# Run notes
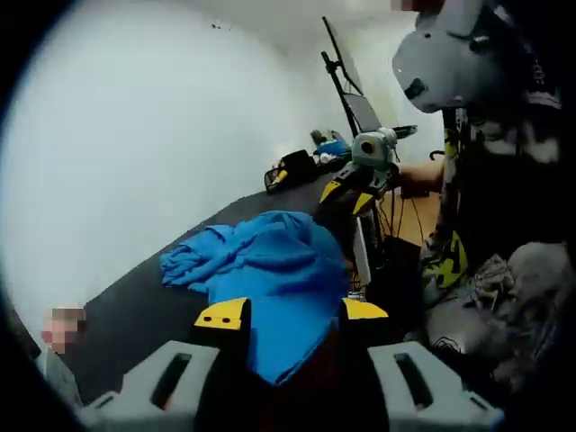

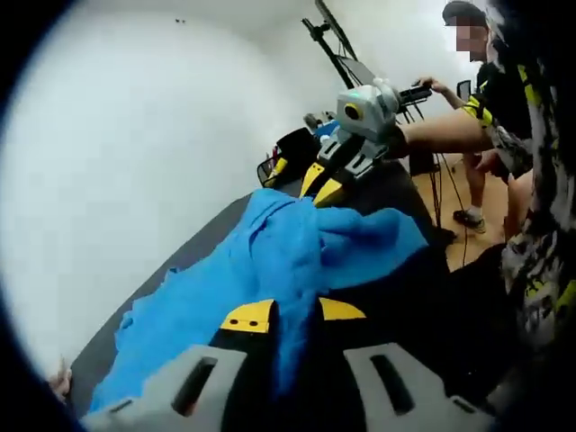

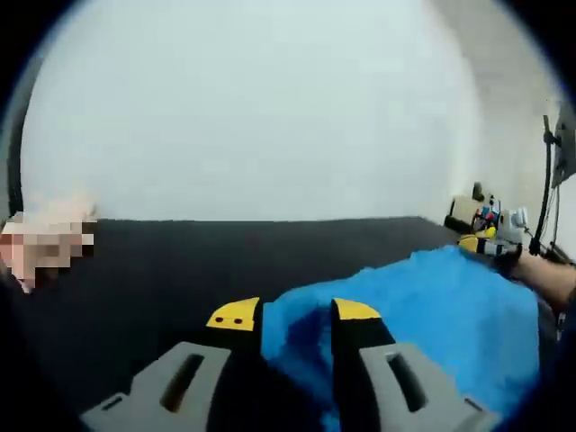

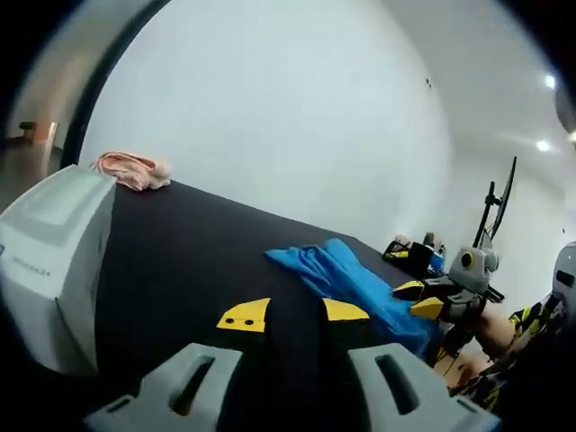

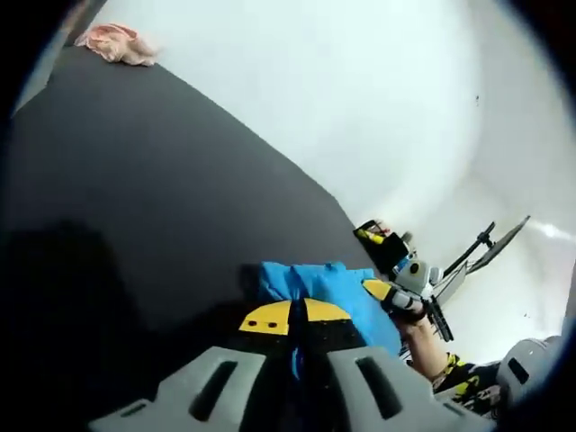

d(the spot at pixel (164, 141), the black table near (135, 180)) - 3.2 inches
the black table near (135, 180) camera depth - 4.1 inches
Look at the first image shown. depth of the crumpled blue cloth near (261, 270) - 7.7 inches
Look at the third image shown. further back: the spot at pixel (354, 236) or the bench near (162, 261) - the spot at pixel (354, 236)
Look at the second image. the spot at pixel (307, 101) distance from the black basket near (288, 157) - 75.2 inches
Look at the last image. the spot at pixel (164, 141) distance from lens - 6.4 inches
